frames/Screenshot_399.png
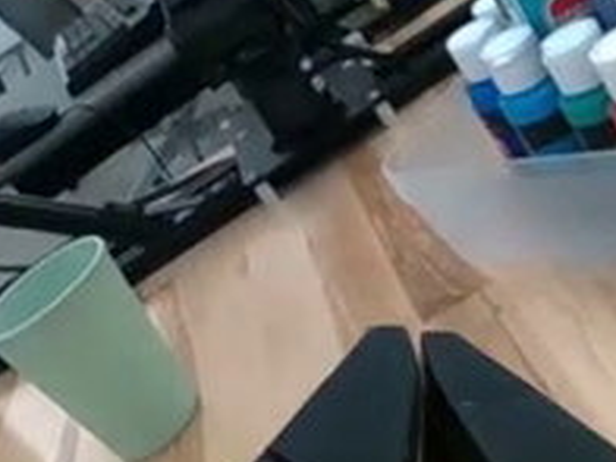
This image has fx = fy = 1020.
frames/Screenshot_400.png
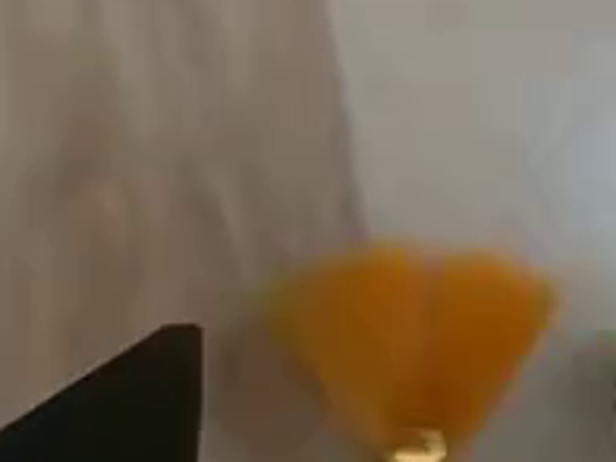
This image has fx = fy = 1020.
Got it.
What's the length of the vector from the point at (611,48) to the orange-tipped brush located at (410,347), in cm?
3.9 centimeters
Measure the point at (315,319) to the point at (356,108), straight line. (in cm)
2.3 centimeters
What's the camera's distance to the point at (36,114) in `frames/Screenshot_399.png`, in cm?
113.9 centimeters
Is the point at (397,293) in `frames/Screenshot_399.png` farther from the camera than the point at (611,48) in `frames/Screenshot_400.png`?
yes
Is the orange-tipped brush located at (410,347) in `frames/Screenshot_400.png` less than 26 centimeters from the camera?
yes
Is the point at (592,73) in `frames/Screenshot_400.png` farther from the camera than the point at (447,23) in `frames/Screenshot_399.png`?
no
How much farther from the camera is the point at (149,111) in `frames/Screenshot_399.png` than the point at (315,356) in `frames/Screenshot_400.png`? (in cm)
102.4 centimeters
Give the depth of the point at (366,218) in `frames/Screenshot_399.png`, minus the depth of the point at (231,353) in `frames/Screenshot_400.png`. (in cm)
53.9 centimeters
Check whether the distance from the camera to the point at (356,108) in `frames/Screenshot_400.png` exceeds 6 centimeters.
yes
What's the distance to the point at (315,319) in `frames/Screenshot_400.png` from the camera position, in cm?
10.8 centimeters
